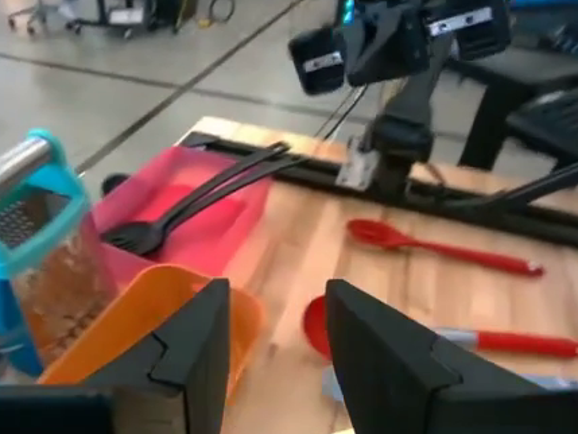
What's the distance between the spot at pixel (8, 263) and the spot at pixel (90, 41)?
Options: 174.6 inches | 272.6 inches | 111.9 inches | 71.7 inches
174.6 inches
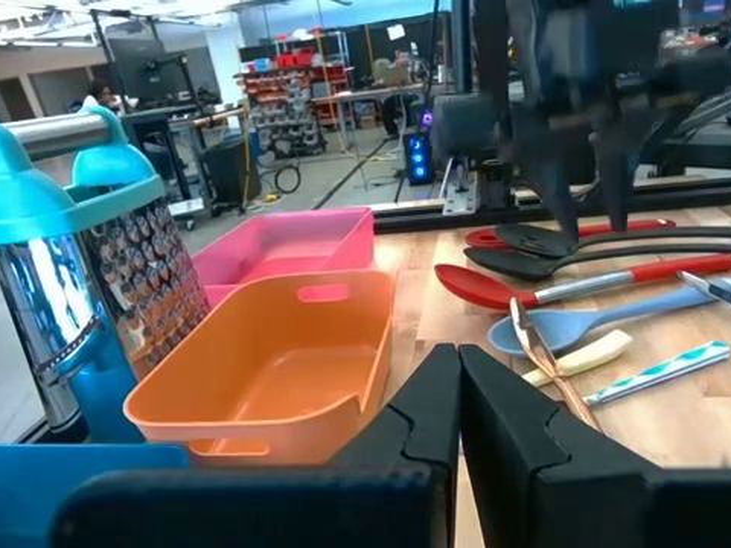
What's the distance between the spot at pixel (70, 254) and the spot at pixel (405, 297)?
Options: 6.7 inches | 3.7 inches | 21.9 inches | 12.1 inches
12.1 inches
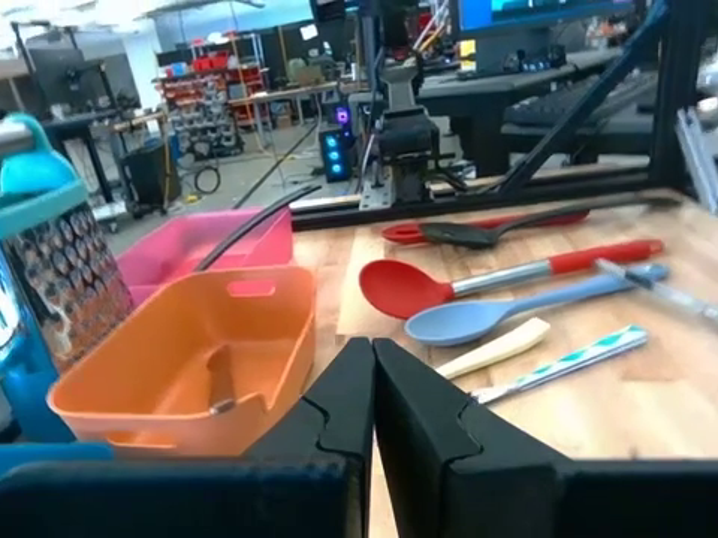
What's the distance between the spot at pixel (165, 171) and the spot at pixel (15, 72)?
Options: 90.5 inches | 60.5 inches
60.5 inches
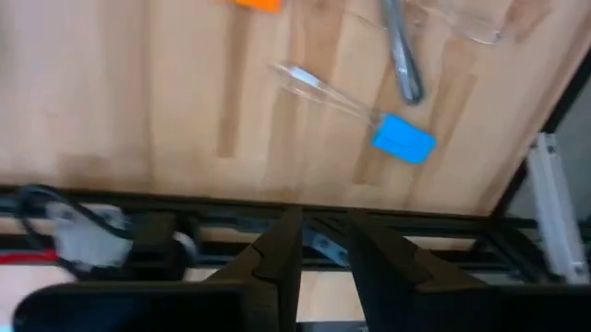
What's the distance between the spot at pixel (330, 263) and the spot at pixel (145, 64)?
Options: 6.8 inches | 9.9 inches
9.9 inches
